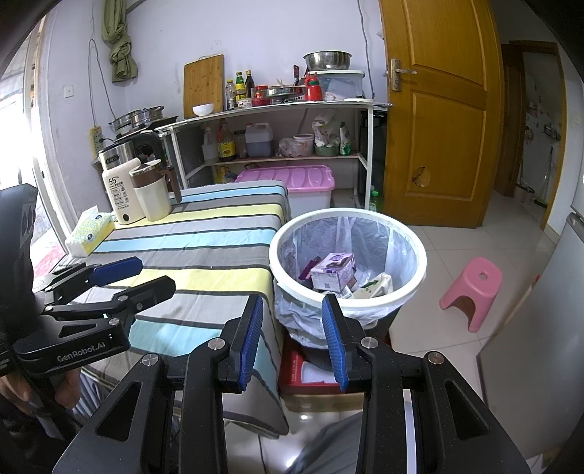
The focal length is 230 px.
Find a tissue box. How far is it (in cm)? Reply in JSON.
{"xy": [333, 272], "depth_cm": 34.5}
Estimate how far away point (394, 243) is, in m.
0.381
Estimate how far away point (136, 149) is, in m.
0.447
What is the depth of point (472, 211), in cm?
114.5
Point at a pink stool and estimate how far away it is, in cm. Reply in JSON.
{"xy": [479, 280], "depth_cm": 62.9}
